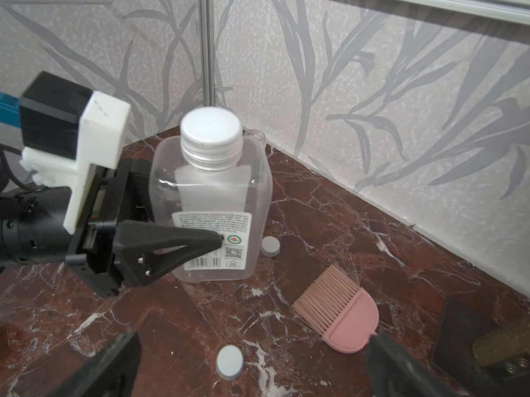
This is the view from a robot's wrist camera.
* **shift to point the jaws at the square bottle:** left 3 centimeters, up 2 centimeters
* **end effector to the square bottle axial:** 9 centimeters
